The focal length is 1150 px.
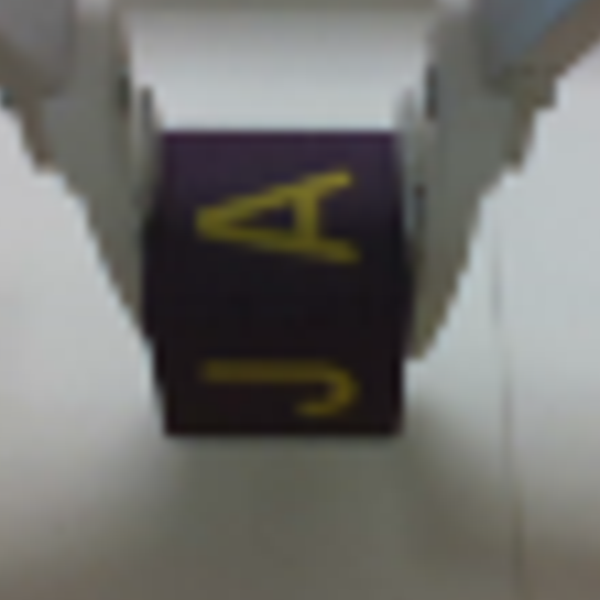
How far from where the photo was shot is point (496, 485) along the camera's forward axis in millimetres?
199

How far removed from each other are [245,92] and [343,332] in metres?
0.10

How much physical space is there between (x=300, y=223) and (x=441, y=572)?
0.207 feet

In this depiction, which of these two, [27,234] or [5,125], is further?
[5,125]

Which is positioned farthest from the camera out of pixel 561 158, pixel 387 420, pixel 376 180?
pixel 561 158

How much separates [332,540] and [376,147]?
0.216 feet

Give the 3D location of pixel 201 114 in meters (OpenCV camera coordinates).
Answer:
(-0.022, -0.042, 0.258)

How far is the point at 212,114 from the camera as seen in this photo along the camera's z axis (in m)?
0.26

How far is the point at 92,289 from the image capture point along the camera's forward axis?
8.94 inches

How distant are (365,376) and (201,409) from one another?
0.03 meters

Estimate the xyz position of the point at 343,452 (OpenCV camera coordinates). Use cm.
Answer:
(0.8, 2.7, 20.3)

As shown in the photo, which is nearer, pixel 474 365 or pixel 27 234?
pixel 474 365

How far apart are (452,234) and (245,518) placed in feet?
0.20

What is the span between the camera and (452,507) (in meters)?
0.20

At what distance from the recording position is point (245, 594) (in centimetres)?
18.7

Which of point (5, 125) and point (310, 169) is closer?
point (310, 169)

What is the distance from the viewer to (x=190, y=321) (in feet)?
0.59

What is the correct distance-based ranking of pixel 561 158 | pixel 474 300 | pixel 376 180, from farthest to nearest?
pixel 561 158
pixel 474 300
pixel 376 180

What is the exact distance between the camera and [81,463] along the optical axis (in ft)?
0.67

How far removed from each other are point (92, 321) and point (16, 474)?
35 millimetres

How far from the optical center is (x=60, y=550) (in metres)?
0.19

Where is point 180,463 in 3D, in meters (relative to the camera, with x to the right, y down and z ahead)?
(-0.021, 0.029, 0.203)

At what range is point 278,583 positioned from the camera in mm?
188
